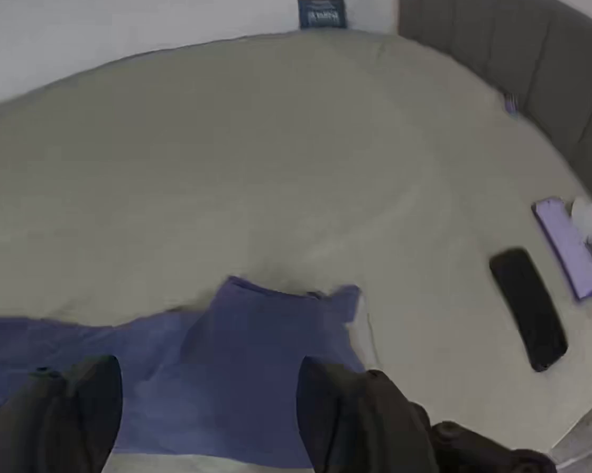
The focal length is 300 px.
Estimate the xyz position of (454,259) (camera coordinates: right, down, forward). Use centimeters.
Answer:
(19.1, 2.7, 33.5)

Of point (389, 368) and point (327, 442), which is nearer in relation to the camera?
point (327, 442)

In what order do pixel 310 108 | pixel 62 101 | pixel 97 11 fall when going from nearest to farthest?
pixel 310 108 → pixel 62 101 → pixel 97 11

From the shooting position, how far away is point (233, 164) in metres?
0.41

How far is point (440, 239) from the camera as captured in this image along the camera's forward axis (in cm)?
34.8

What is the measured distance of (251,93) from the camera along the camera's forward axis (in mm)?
546

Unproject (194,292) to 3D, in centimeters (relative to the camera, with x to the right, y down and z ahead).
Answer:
(-10.0, 5.7, 28.5)

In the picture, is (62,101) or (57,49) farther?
(57,49)

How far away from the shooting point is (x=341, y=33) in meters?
0.85

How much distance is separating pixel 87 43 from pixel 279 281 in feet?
3.52

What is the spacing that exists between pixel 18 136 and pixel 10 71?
577 mm

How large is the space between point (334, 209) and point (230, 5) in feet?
2.90

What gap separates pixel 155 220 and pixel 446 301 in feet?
1.15

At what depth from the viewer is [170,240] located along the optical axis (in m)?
0.32

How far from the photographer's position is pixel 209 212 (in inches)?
13.83

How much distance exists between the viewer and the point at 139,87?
23.62 inches

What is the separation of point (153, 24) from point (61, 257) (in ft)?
2.95

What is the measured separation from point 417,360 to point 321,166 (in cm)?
27.1

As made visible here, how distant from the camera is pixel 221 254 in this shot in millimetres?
316

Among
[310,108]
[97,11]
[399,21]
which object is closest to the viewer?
[310,108]

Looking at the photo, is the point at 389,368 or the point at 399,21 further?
the point at 399,21

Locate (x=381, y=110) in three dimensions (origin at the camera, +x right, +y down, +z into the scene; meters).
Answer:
(0.166, -0.223, 0.514)

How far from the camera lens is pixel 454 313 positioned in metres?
0.30
